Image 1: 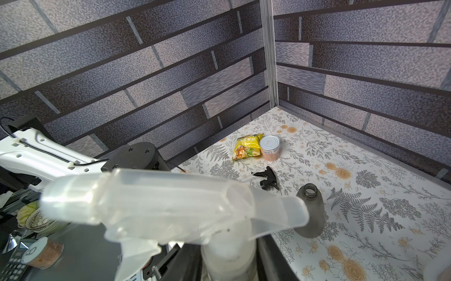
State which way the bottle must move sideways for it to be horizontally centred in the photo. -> left
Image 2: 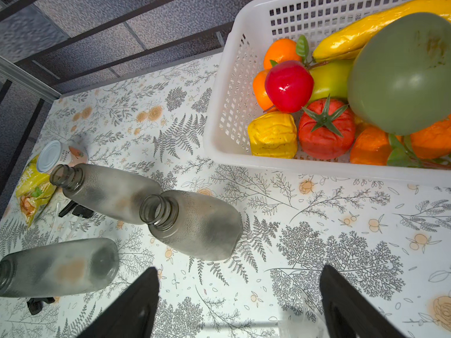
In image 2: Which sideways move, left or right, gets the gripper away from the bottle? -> right
